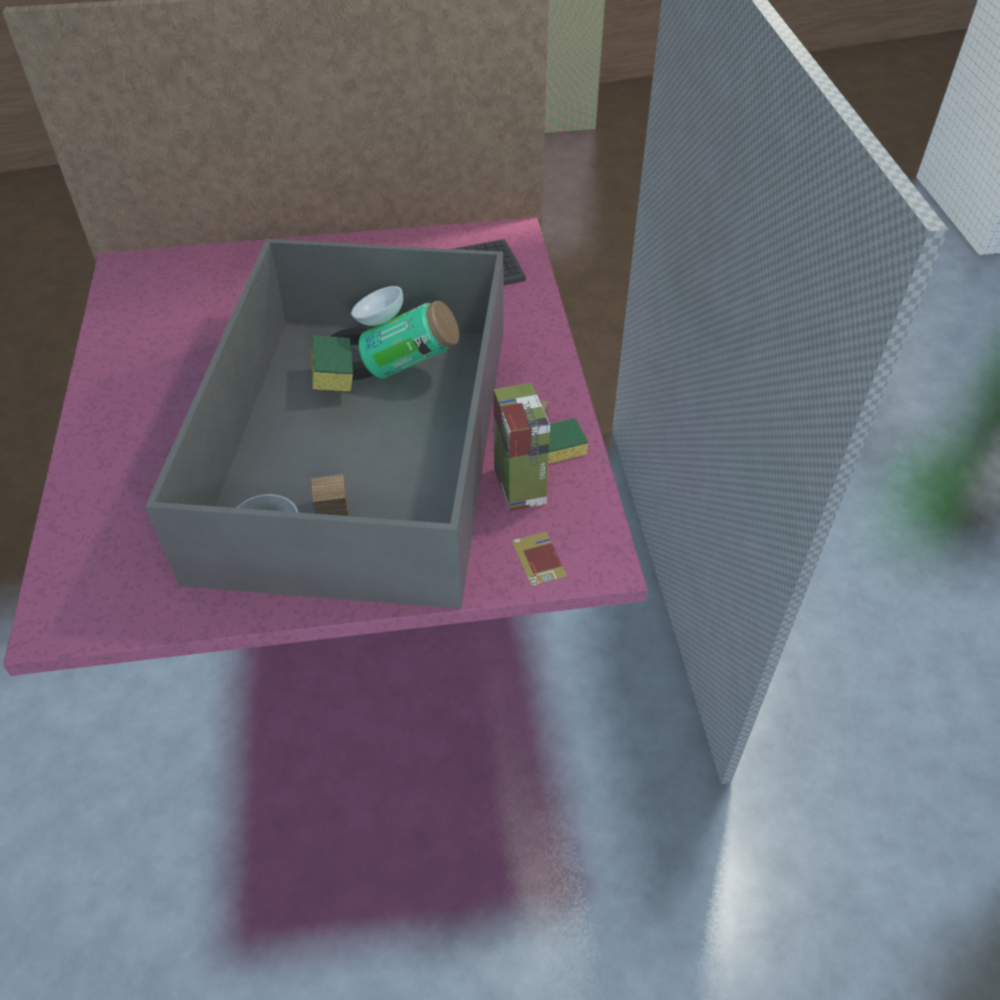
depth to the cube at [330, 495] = 4.6 ft.
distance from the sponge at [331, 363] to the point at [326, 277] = 0.6 ft.
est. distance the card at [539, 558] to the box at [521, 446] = 0.5 ft.
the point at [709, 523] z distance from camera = 5.8 ft.
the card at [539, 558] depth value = 4.6 ft.
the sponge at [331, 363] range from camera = 5.1 ft.
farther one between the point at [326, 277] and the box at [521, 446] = The point at [326, 277].
